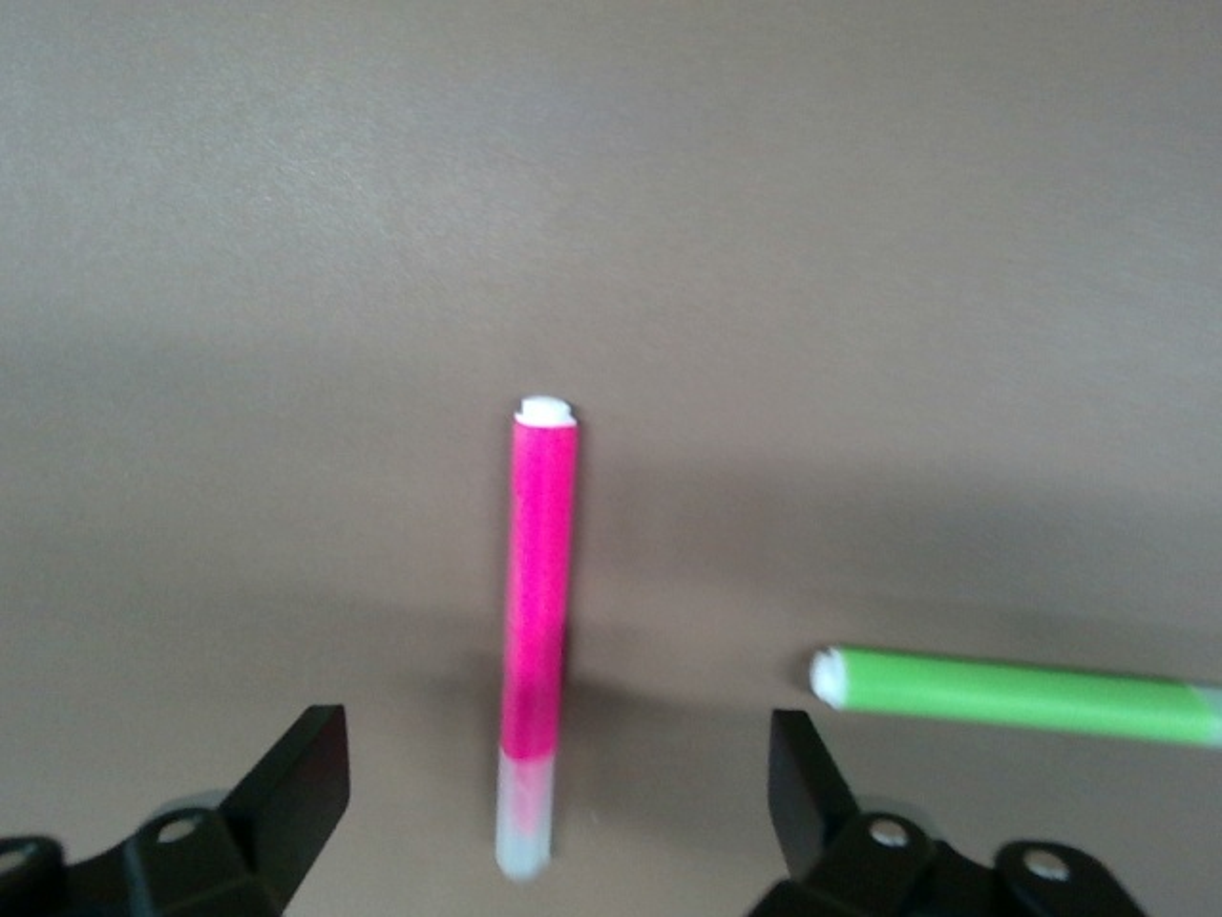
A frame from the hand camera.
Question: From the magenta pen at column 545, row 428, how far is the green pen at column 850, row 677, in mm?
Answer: 104

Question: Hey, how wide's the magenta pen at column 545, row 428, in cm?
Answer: 1.5

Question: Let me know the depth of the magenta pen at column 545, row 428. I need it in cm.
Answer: 19.0

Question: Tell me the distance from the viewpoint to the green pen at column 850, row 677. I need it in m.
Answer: 0.196

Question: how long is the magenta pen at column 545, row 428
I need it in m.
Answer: 0.140

